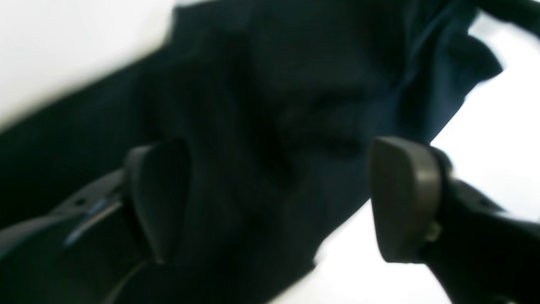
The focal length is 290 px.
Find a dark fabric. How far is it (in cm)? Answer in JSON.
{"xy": [306, 66], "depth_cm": 18.7}
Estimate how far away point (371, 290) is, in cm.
20.8
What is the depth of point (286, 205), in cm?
18.6
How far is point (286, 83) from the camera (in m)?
0.180
